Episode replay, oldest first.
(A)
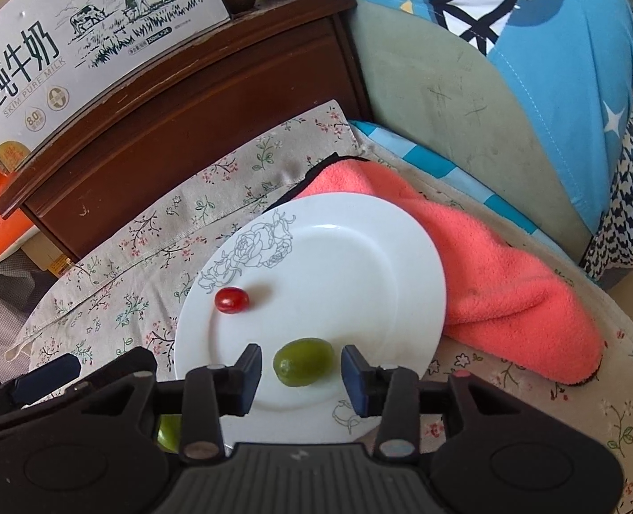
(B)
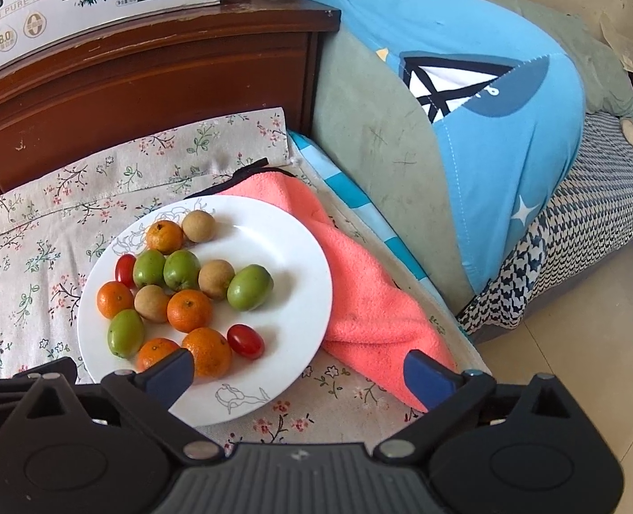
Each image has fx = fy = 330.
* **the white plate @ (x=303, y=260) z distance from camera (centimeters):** 25.4
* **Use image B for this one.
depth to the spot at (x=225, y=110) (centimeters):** 37.3
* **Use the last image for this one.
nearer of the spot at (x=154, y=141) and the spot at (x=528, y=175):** spot at (x=528, y=175)
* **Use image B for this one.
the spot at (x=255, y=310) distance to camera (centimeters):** 23.5
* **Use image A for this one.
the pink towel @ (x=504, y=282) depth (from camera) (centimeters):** 17.8
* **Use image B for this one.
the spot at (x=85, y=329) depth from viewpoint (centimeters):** 20.8
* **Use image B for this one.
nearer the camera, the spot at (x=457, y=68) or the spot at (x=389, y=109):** spot at (x=457, y=68)
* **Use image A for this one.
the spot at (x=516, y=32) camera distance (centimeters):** 14.7
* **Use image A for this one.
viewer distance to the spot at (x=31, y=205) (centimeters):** 29.2
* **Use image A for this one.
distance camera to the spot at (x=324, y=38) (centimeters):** 32.8
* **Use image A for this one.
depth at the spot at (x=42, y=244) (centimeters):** 43.1
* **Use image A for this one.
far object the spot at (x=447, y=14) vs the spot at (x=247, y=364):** spot at (x=447, y=14)
